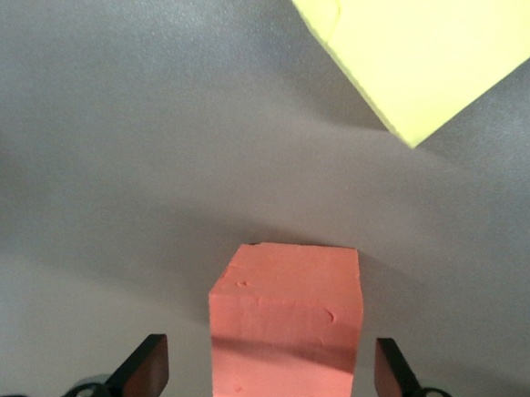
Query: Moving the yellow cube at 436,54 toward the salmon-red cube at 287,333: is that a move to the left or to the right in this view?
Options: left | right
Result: left
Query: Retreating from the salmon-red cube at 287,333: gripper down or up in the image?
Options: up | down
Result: down
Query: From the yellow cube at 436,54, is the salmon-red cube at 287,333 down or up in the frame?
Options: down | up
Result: down
